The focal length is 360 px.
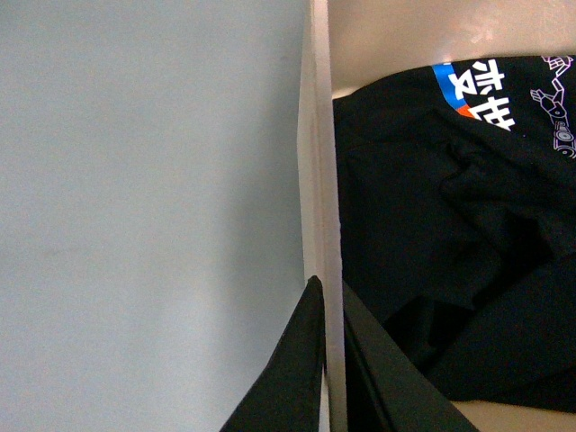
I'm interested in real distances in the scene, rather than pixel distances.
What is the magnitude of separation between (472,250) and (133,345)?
1.047 ft

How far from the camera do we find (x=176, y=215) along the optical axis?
1.222 ft

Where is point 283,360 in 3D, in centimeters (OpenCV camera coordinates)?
(-0.1, 2.6, 6.7)

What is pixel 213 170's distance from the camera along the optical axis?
0.38 meters

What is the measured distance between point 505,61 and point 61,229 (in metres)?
0.43

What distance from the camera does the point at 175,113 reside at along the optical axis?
1.267 feet

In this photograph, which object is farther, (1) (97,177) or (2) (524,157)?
(1) (97,177)

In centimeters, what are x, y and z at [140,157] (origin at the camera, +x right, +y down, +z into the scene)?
(-15.6, -6.7, 38.1)

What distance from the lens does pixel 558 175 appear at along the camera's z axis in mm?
249

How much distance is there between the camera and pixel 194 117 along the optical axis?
15.17 inches

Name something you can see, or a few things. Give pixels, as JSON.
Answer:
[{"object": "thin wall", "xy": [323, 180]}]

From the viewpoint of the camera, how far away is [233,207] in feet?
1.22

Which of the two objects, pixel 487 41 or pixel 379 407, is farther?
pixel 487 41

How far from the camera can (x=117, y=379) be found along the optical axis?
35.1 centimetres

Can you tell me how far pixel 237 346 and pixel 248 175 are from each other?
0.17m

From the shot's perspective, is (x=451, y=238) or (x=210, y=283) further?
(x=210, y=283)

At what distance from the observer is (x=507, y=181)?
0.26 metres

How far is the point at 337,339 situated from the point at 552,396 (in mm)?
251
